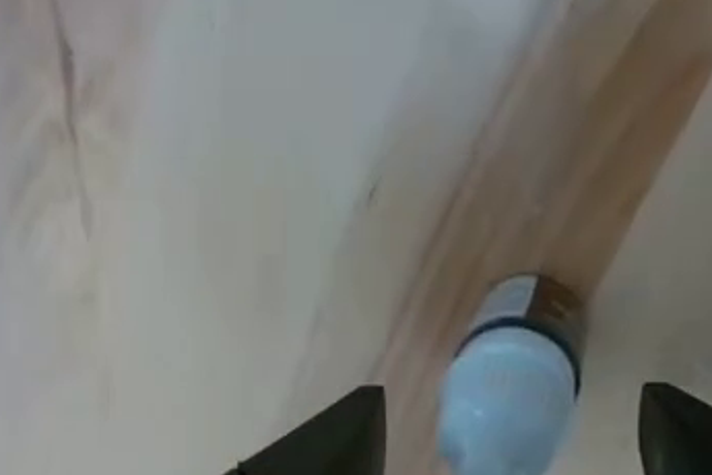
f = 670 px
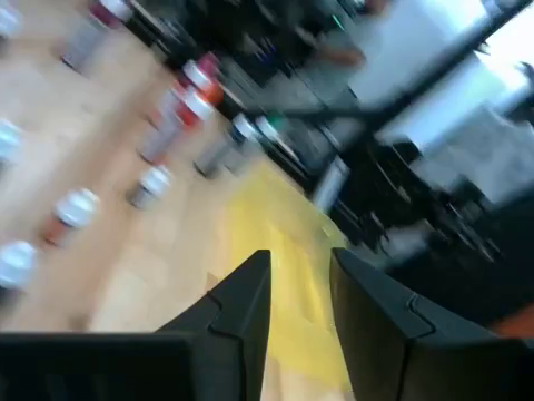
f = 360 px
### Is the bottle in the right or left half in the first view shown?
right

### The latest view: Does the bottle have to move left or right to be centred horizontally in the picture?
right

